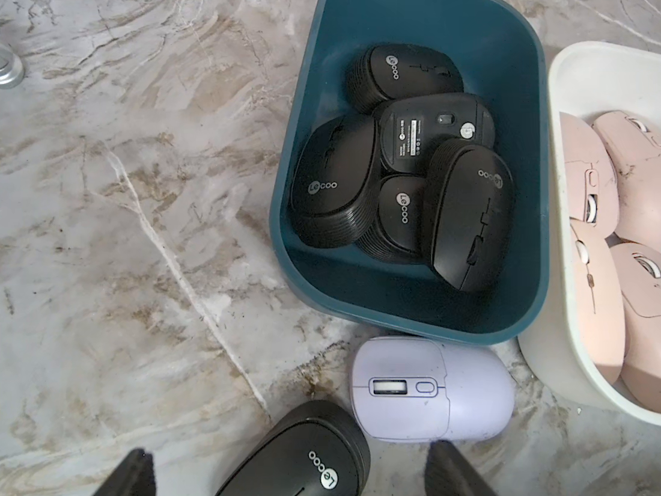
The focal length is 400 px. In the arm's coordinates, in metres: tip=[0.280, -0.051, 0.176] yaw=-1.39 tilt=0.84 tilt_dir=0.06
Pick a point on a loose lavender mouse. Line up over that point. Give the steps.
Loose lavender mouse: pixel (431, 388)
Where the gripper would land: (249, 428)
Error right in the image ≈ 0.102 m
Error up in the image ≈ 0.020 m
Image right, in the arm's axes = (cos(yaw), sin(yaw)) = (cos(-1.39), sin(-1.39)) = (0.180, -0.984)
Image up, in the arm's axes = (-sin(yaw), cos(yaw)) = (0.984, 0.180)
Move = error right × image right + error up × image up = 0.102 × (0.180, -0.984) + 0.020 × (0.984, 0.180) = (0.038, -0.097) m
New position = tip + move = (0.280, -0.051) + (0.038, -0.097) = (0.318, -0.148) m
Distance to move = √(0.038² + (-0.097)²) = 0.104 m
Lined up before moving (within 0.02 m)? 0.104 ≥ 0.02, so no
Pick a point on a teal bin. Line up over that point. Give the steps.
Teal bin: pixel (312, 50)
Where the gripper would land: (249, 428)
Error right in the image ≈ 0.033 m
Error up in the image ≈ 0.215 m
Image right, in the arm's axes = (cos(yaw), sin(yaw)) = (cos(-1.39), sin(-1.39)) = (0.180, -0.984)
Image up, in the arm's axes = (-sin(yaw), cos(yaw)) = (0.984, 0.180)
Move = error right × image right + error up × image up = 0.033 × (0.180, -0.984) + 0.215 × (0.984, 0.180) = (0.217, 0.006) m
New position = tip + move = (0.280, -0.051) + (0.217, 0.006) = (0.497, -0.045) m
Distance to move = √(0.217² + 0.006²) = 0.217 m
Lined up before moving (within 0.02 m)? 0.217 ≥ 0.02, so no
